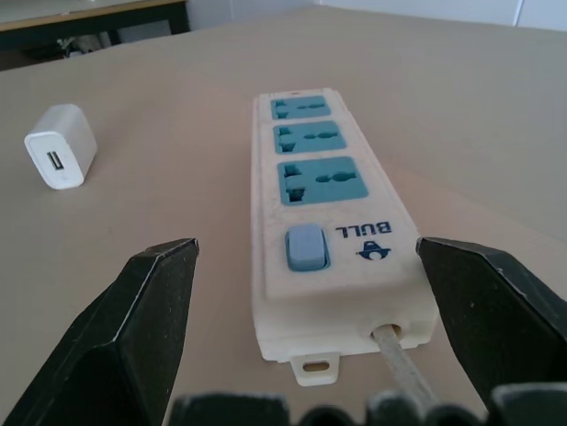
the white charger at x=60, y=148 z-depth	8.3 in
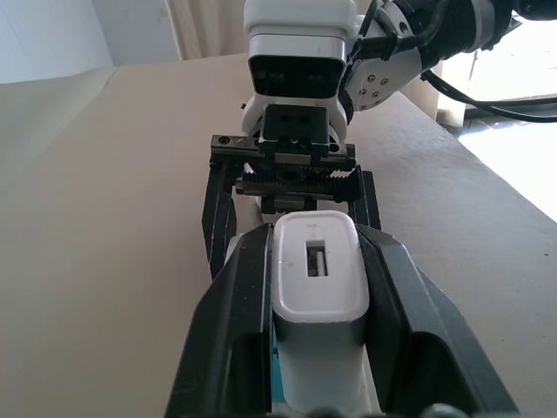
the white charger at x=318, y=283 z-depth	3.1 in
